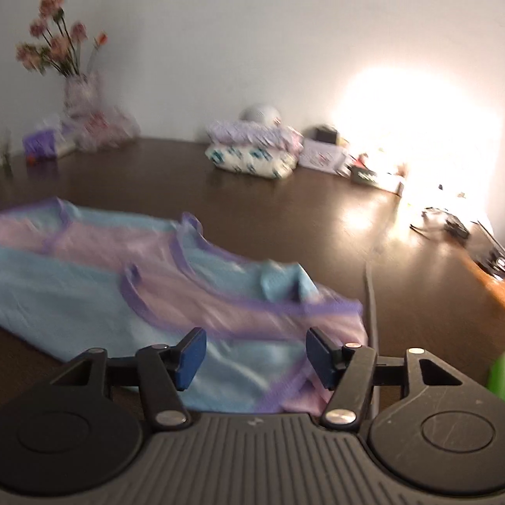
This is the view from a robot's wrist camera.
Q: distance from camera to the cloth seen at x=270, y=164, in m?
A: Estimated at 0.491 m.
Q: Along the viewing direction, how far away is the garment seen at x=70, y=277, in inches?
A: Its depth is about 8.9 in.
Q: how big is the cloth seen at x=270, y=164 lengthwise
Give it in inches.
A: Looks like 6.9 in.
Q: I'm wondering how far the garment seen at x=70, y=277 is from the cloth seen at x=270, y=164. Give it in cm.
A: Straight line: 38.0 cm.
